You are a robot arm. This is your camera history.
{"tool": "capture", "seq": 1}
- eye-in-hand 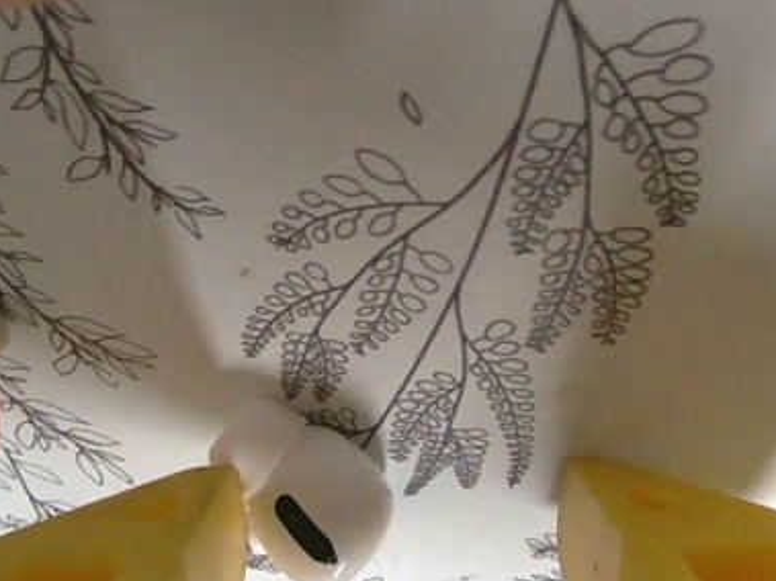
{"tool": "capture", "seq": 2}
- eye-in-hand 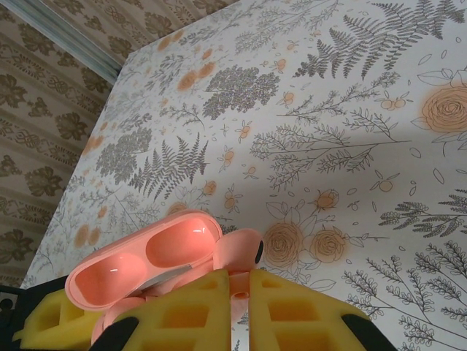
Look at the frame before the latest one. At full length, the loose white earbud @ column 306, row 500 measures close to 0.9 inches.
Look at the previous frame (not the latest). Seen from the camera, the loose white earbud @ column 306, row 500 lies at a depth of 3.4 inches.
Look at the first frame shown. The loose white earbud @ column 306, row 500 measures 0.6 inches across.
